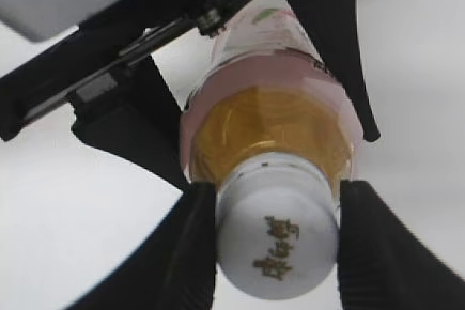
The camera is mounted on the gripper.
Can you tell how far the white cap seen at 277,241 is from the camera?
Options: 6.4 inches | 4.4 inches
4.4 inches
